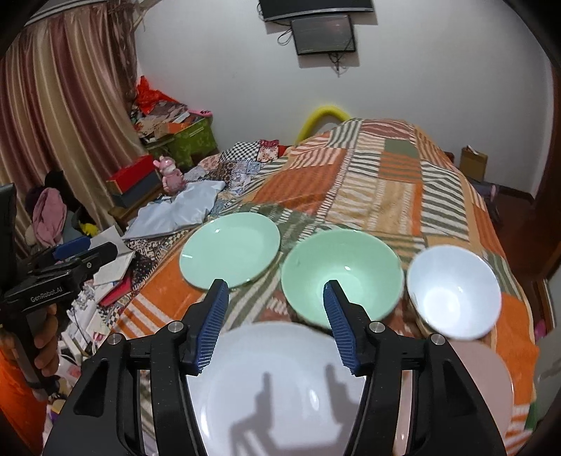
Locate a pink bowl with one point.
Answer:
[480,386]

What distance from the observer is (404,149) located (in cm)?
51.6

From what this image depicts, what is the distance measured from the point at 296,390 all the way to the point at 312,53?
1602mm

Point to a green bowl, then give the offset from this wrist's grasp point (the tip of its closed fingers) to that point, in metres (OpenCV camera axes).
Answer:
(342,274), offset (0.094, 0.021, 0.159)

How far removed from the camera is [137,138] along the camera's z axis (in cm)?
140.8

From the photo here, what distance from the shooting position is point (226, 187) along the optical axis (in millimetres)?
1045

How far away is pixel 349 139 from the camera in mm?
601

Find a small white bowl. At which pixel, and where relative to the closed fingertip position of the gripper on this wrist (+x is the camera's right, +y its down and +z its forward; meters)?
(454, 291), offset (0.255, 0.047, 0.091)

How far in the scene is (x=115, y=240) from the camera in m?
0.63

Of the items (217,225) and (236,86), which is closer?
(217,225)

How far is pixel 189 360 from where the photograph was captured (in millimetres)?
62

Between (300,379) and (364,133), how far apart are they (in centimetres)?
68.1

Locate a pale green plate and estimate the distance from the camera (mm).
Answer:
[230,249], 381 mm

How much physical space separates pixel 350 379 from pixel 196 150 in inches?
68.32

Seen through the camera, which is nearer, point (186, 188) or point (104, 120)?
point (186, 188)

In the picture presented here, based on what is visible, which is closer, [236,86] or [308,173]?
[308,173]

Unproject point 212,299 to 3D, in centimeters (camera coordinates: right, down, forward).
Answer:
(-2.9, 3.2, 9.6)

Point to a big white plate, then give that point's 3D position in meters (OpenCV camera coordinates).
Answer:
(277,386), at (0.003, 0.159, 0.184)

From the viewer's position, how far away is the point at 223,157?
111.0 cm

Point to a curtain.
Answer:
(67, 116)

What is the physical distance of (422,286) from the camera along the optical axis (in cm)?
23.4

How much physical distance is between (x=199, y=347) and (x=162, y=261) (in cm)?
37.3

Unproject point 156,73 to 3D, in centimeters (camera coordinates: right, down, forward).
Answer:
(-112.5, -152.7, 141.7)
